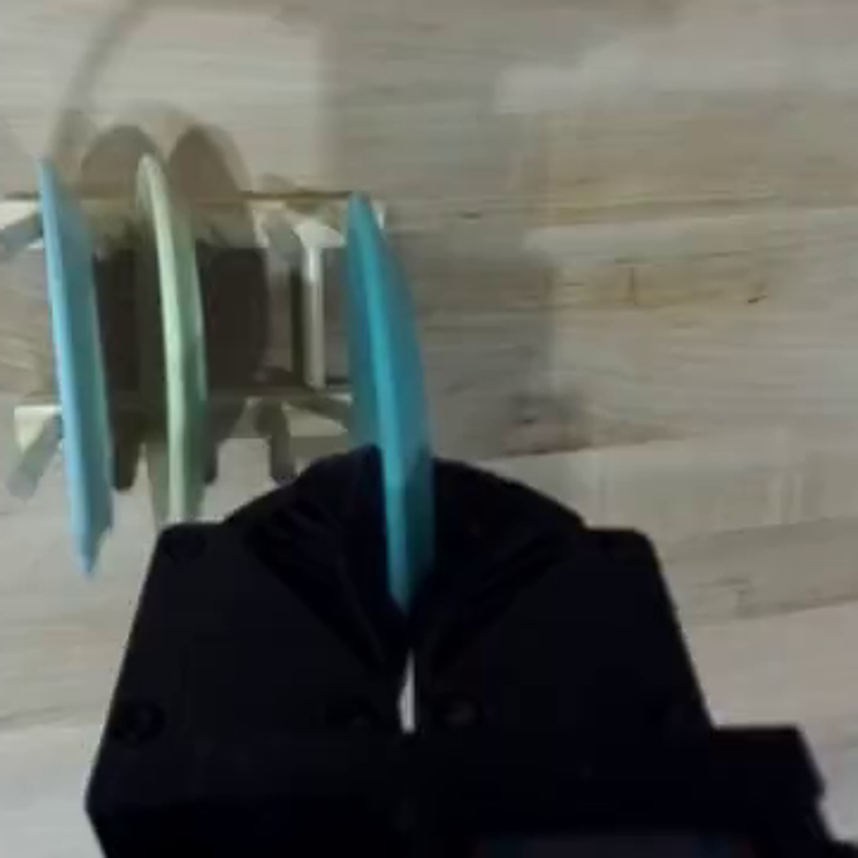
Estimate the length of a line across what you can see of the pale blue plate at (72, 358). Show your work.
Actual size ≈ 9.7 cm
Edge pixels: (62, 185), (96, 557)
Size in the image = √((96 − 62)² + (557 − 185)²) = 374 px
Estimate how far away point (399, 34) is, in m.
0.298
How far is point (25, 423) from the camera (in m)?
0.298
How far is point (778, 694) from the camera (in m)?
0.416
